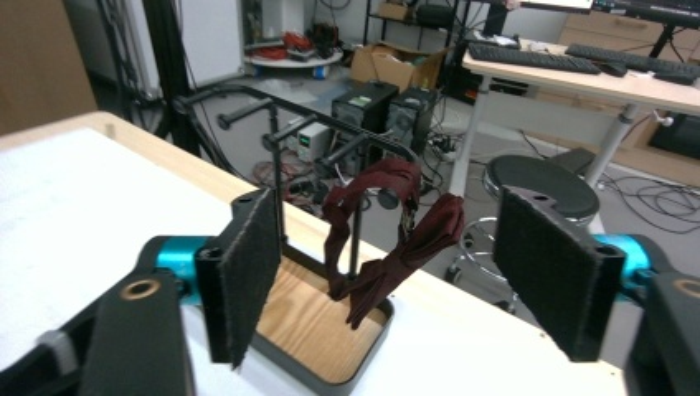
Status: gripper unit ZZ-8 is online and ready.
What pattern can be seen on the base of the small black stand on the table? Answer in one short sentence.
The base has a light brown wood-grain pattern.
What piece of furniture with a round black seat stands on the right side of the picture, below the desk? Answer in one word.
Stool
Would you say the black rack at <342, 127> sits under 500 mm away from the camera? (yes/no)
Yes.
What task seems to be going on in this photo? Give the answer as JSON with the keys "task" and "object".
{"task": "handling an item on a small rack", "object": "dark red fabric item"}
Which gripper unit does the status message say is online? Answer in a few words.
Gripper unit ZZ-8
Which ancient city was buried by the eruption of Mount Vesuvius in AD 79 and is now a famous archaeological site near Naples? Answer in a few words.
Pompeii
